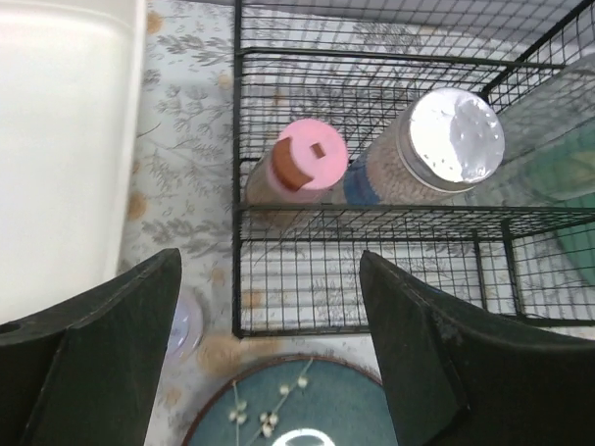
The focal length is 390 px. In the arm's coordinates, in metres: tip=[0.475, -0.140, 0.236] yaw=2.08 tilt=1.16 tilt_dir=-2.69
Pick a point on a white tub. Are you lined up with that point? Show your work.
White tub: pixel (46, 123)
Spot straight below the gripper: (243, 297)
Gap right in the picture ≈ -0.195 m
Gap up in the picture ≈ 0.160 m
Picture right, in the arm's axes = (cos(yaw), sin(yaw)) = (cos(2.08), sin(2.08)) = (-0.487, 0.873)
Picture up, in the arm's axes = (-sin(yaw), cos(yaw)) = (-0.873, -0.487)
Move = gap right × picture right + gap up × picture up = -0.195 × (-0.487, 0.873) + 0.160 × (-0.873, -0.487) = (-0.045, -0.248) m
New position = tip + move = (0.475, -0.140) + (-0.045, -0.248) = (0.430, -0.388) m
Length of the move = √((-0.045)² + (-0.248)²) = 0.252 m
Lined up (within 0.02 m)? 0.252 ≥ 0.02, so no
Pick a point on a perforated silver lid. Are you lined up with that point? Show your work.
Perforated silver lid: pixel (453, 137)
Spot straight below the gripper: (243, 297)
Gap right in the picture ≈ 0.101 m
Gap up in the picture ≈ 0.073 m
Picture right, in the arm's axes = (cos(yaw), sin(yaw)) = (cos(2.08), sin(2.08)) = (-0.487, 0.873)
Picture up, in the arm's axes = (-sin(yaw), cos(yaw)) = (-0.873, -0.487)
Move = gap right × picture right + gap up × picture up = 0.101 × (-0.487, 0.873) + 0.073 × (-0.873, -0.487) = (-0.113, 0.053) m
New position = tip + move = (0.475, -0.140) + (-0.113, 0.053) = (0.362, -0.087) m
Length of the move = √((-0.113)² + 0.053²) = 0.125 m
Lined up (within 0.02 m)? 0.125 ≥ 0.02, so no
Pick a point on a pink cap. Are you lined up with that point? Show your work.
Pink cap: pixel (306, 157)
Spot straight below the gripper: (243, 297)
Gap right in the picture ≈ 0.029 m
Gap up in the picture ≈ 0.074 m
Picture right, in the arm's axes = (cos(yaw), sin(yaw)) = (cos(2.08), sin(2.08)) = (-0.487, 0.873)
Picture up, in the arm's axes = (-sin(yaw), cos(yaw)) = (-0.873, -0.487)
Move = gap right × picture right + gap up × picture up = 0.029 × (-0.487, 0.873) + 0.074 × (-0.873, -0.487) = (-0.079, -0.011) m
New position = tip + move = (0.475, -0.140) + (-0.079, -0.011) = (0.396, -0.151) m
Length of the move = √((-0.079)² + (-0.011)²) = 0.080 m
Lined up (within 0.02 m)? 0.080 ≥ 0.02, so no
